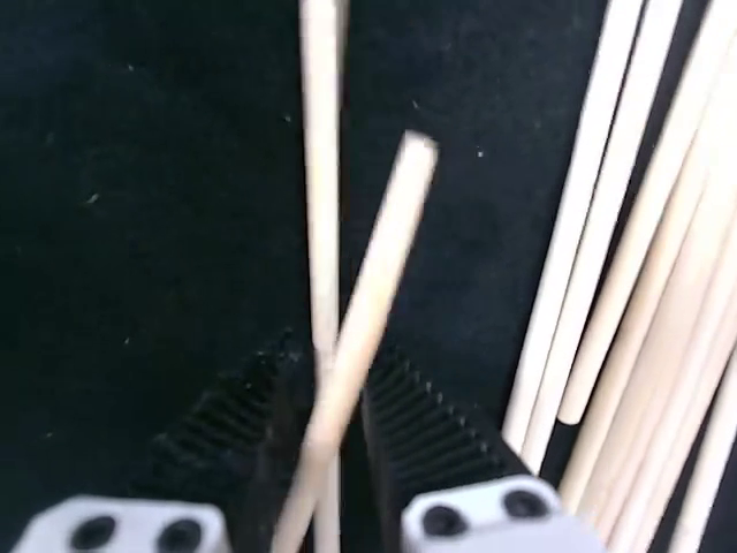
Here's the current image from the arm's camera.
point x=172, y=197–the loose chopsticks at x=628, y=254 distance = 10.3 centimeters
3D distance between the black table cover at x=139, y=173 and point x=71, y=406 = 6.0 centimeters
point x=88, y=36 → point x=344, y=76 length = 5.3 centimeters
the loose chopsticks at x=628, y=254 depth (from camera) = 11.8 centimeters
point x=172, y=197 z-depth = 11.4 centimeters
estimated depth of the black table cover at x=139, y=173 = 11.3 centimeters
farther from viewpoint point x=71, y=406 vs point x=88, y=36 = Point x=71, y=406
